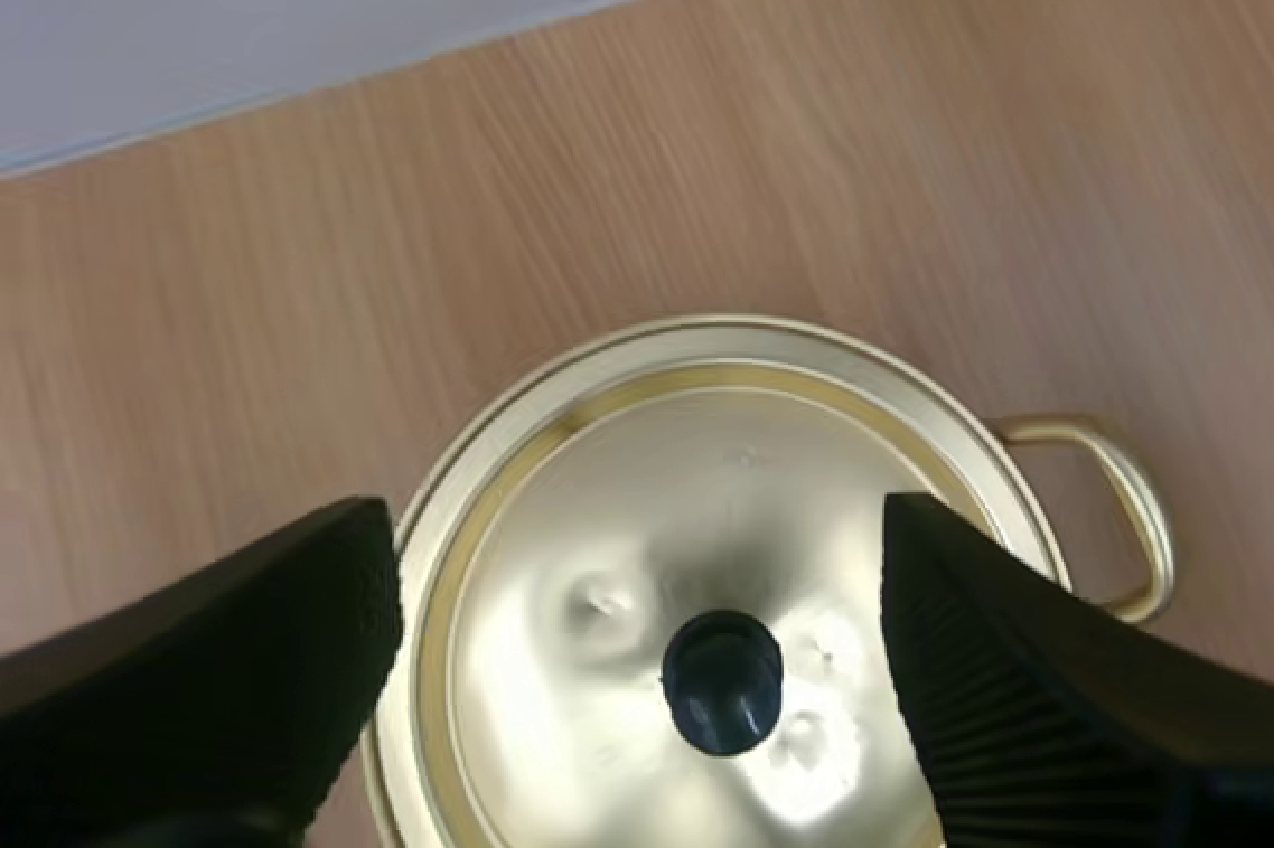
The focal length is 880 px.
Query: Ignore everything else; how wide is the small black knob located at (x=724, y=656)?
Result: About 23 millimeters.
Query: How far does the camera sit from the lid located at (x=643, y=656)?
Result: About 185 millimeters.
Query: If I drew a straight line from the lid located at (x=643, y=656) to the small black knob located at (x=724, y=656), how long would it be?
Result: About 24 millimeters.
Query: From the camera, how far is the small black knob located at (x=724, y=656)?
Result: About 170 millimeters.
